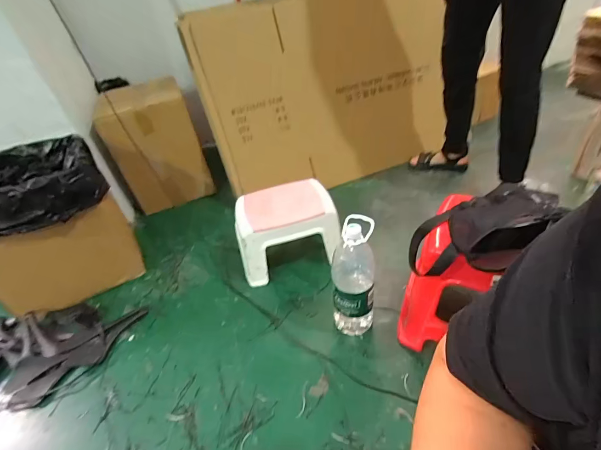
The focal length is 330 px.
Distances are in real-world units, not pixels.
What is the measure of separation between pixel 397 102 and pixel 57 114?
4.278 feet

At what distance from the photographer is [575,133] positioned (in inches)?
57.32

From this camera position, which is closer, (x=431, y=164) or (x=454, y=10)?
(x=454, y=10)

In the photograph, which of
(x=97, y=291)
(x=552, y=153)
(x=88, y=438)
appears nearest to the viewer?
(x=88, y=438)

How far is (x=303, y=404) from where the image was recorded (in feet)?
2.393

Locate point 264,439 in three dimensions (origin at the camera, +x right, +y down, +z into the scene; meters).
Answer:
(-0.075, 0.449, 0.687)

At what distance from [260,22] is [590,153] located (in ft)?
4.051

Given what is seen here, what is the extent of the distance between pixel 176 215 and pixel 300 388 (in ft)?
2.819

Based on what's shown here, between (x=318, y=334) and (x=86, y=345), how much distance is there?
2.054 feet

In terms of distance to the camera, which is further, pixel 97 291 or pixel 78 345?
pixel 97 291

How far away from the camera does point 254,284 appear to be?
1.005m

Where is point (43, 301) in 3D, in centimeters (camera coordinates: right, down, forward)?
(-76.6, 23.0, 98.0)

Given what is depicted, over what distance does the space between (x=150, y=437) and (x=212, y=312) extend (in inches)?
12.84

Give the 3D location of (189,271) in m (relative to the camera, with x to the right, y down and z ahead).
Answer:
(-0.366, 0.155, 1.087)

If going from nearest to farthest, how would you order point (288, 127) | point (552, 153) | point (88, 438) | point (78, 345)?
1. point (88, 438)
2. point (78, 345)
3. point (288, 127)
4. point (552, 153)

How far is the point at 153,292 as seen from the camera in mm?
1043

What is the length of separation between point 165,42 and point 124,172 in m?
0.713

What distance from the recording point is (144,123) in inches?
45.00

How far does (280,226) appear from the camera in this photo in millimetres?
926

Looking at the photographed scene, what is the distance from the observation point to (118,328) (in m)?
0.940

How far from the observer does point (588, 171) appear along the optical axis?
1158 millimetres

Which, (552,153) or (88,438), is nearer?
(88,438)

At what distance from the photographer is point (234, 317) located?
3.075ft
